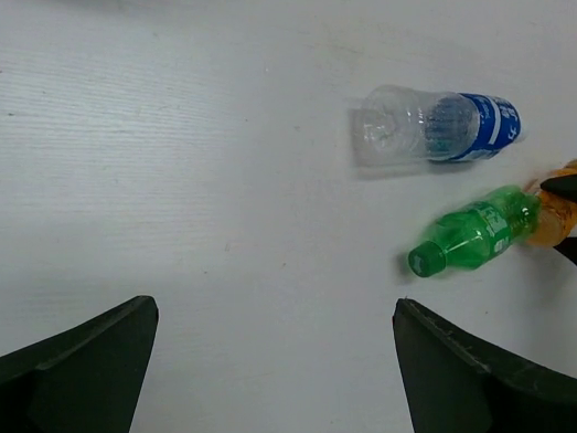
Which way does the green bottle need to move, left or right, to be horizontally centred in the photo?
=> left
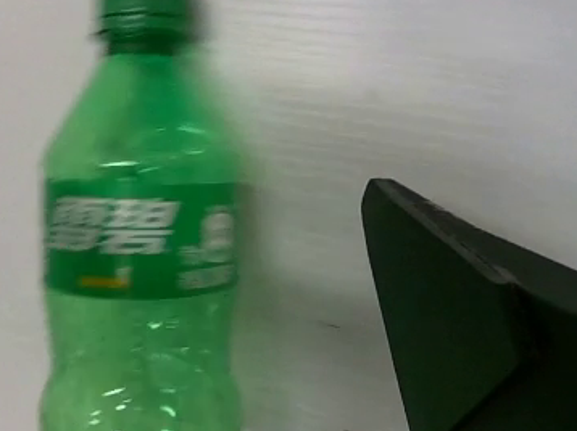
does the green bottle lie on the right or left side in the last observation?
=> left
